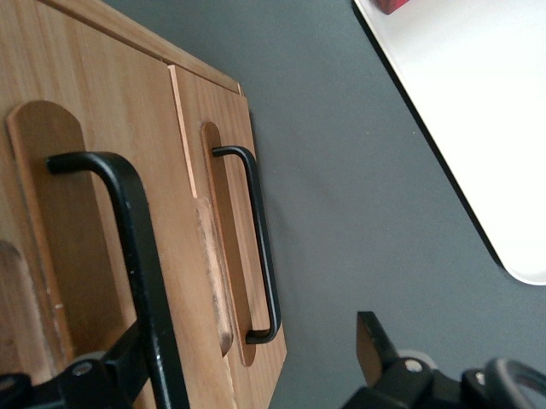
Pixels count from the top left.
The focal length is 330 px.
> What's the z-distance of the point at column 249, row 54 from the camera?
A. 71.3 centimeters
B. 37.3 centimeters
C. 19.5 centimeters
B
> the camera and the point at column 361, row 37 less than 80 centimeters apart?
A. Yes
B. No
A
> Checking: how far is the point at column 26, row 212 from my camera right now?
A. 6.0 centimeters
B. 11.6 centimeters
B
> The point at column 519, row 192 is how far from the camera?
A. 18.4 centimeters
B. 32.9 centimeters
B
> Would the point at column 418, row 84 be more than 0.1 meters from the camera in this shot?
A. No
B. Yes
B
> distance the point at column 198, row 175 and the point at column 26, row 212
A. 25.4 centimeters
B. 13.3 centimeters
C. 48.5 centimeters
B
